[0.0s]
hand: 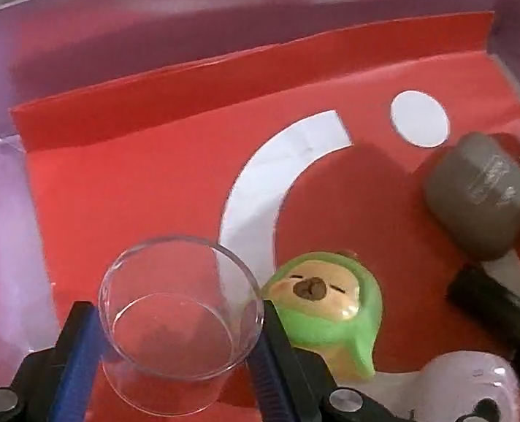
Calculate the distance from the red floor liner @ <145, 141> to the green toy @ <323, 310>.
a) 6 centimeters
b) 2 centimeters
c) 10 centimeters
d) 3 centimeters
c
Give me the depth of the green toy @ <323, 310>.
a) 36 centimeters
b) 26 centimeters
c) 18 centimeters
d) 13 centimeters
d
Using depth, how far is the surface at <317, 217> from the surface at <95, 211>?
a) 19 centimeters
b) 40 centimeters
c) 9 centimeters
c
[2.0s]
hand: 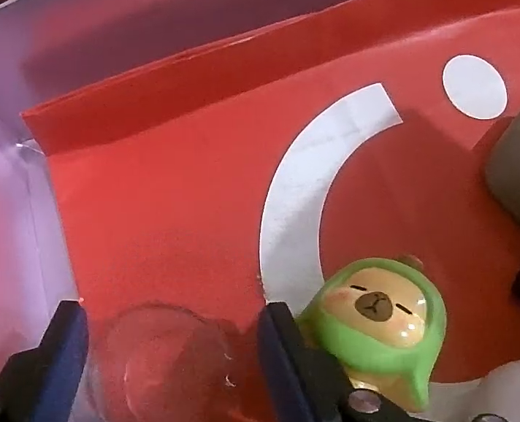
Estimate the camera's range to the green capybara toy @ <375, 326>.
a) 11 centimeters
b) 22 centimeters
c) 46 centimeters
a
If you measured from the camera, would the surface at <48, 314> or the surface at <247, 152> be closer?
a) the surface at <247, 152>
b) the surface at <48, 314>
b
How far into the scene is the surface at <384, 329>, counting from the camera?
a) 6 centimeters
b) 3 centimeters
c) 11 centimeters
c
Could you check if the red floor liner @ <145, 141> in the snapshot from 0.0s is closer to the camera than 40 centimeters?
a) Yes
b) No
a
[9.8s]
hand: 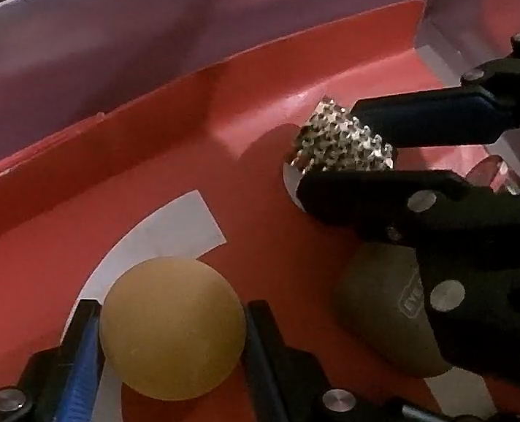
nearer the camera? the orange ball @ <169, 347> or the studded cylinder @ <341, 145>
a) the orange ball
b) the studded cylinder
a
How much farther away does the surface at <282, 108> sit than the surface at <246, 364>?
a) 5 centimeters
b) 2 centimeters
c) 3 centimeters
a
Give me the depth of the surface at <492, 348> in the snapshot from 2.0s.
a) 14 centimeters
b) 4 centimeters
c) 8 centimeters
a
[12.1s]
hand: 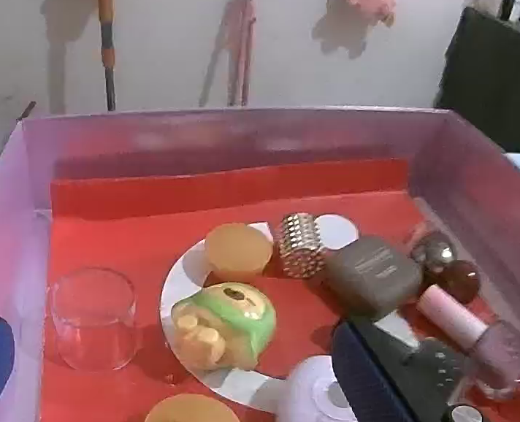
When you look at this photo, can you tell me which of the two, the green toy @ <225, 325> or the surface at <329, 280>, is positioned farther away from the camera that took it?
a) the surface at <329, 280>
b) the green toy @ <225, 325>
a
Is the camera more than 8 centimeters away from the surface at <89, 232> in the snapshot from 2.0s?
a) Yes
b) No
a
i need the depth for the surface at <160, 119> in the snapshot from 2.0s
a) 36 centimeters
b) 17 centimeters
b
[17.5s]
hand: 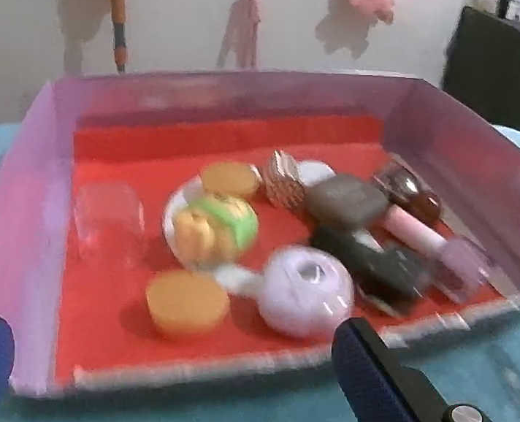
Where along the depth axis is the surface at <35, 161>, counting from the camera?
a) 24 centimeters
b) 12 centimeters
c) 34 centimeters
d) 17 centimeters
a
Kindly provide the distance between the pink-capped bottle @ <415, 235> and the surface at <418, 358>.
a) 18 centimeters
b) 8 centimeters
b
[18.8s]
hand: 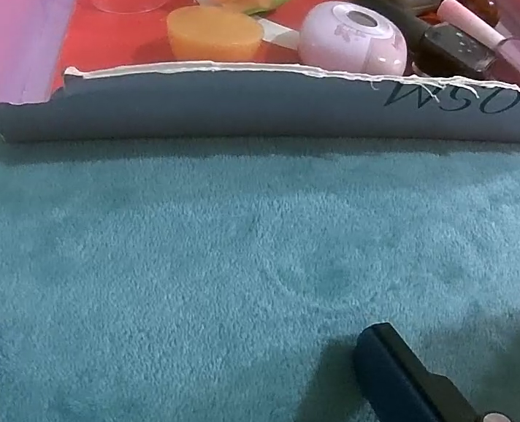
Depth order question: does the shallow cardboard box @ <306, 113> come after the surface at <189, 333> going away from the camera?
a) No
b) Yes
b
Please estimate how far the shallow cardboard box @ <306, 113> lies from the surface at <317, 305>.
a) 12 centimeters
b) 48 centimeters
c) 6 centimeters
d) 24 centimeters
c
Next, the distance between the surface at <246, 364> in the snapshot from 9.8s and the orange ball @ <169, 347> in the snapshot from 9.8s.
2 centimeters
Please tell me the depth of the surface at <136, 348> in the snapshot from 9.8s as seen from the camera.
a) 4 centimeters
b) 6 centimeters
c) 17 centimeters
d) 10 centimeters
d
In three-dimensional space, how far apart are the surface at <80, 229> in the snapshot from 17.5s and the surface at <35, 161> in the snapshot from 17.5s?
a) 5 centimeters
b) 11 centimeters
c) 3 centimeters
a
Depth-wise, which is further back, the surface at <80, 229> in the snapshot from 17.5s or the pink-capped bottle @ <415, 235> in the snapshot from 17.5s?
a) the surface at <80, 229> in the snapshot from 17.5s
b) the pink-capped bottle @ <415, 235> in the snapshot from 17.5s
b
